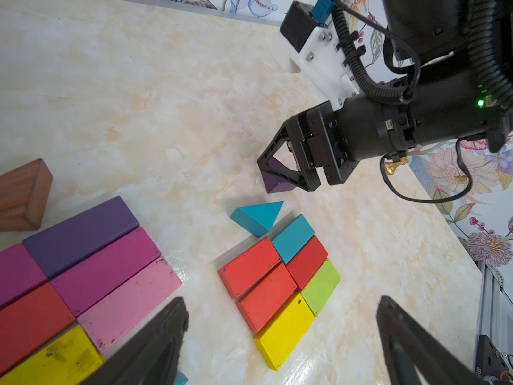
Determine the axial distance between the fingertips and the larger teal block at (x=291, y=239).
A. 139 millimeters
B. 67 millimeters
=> A
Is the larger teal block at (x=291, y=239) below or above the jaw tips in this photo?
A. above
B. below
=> A
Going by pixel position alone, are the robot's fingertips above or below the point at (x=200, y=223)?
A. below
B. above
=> A
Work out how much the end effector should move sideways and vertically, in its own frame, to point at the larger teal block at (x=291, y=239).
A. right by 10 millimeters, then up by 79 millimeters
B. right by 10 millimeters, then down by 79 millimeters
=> B
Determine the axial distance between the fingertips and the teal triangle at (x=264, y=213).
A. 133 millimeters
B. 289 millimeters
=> A
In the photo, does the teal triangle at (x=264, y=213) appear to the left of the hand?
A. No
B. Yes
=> B
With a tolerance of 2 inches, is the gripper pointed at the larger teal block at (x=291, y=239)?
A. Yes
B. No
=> B
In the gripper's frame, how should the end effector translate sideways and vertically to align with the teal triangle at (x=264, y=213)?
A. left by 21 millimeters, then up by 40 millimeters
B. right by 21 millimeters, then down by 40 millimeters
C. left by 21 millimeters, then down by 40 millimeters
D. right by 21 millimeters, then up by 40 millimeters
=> C
